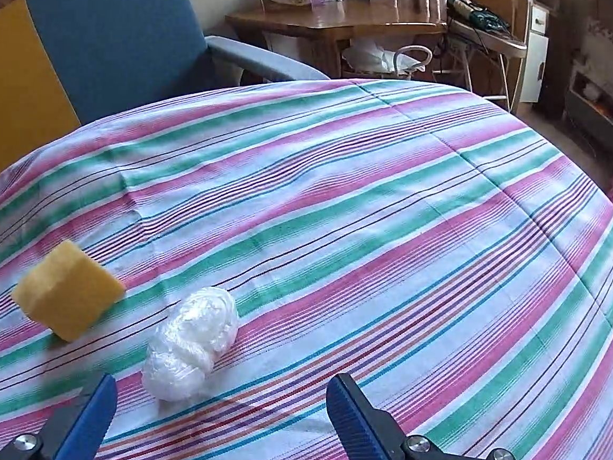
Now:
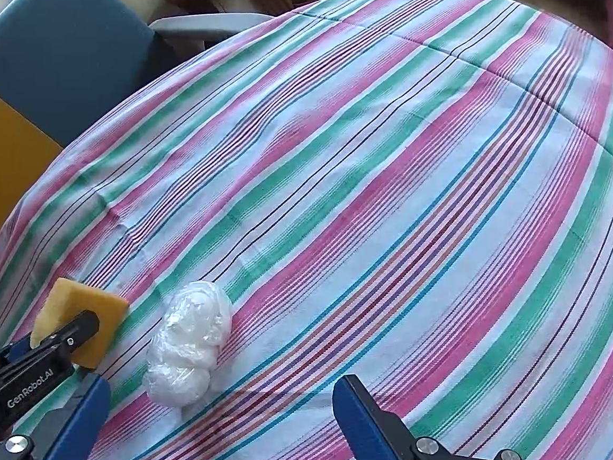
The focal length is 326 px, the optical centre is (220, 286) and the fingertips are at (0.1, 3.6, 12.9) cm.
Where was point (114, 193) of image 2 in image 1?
[136, 179]
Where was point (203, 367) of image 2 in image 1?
[203, 368]
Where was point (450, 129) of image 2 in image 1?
[460, 230]
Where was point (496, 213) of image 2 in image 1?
[480, 307]
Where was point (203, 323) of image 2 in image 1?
[215, 327]
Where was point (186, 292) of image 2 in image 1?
[206, 294]
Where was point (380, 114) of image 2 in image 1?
[405, 199]
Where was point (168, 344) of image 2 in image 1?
[180, 336]
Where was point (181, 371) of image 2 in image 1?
[186, 366]
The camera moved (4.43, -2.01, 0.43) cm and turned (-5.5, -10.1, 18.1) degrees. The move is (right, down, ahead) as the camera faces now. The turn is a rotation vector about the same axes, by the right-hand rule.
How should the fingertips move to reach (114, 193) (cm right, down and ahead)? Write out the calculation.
Match in image 1: (136, 179)
Lens distortion: small
Corrected for the turn = (136, 179) rotated by (5.5, 10.1, -18.1) degrees = (159, 171)
Parallax in x = 159 - 114 = 45 px
Pixels from centre = 159 - 220 = -61 px
Depth = (focal length * move right - pixels from centre * move ahead) / parallax = (326 * 4.43 - (-61) * 0.43) / 45 = (1444.18 - (-26.23)) / 45 = 1470.41 / 45 = 32.7 cm
Right of the camera: about -11.5 cm
Down from the camera: about -10.1 cm
From the fingertips = (right, down, depth) - fingertips = (-11.5, -10.1, 32.7) - (0.1, 3.6, 12.9) = (-11.6, -13.7, 19.8) cm
Between the fingers? no
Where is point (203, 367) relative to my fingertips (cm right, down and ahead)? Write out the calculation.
Match in image 1: (203, 368)
Lens distortion: small
Corrected for the turn = (203, 368) rotated by (5.5, 10.1, -18.1) degrees = (281, 329)
Parallax in x = 281 - 203 = 78 px
Pixels from centre = 281 - 220 = 61 px
Depth = (focal length * move right - pixels from centre * move ahead) / parallax = (326 * 4.43 - 61 * 0.43) / 78 = (1444.18 - 26.23) / 78 = 1417.95 / 78 = 18.2 cm
Right of the camera = (x - centre x) * depth / focal length = (203 - 220) * 18.2 / 326 = -0.9 cm
Down from the camera = (y - centre y) * depth / focal length = (367 - 286) * 18.2 / 326 = 4.5 cm
From the fingertips = (right, down, depth) - fingertips = (-0.9, 4.5, 18.2) - (0.1, 3.6, 12.9) = (-1.0, 0.9, 5.3) cm
Between the fingers? no
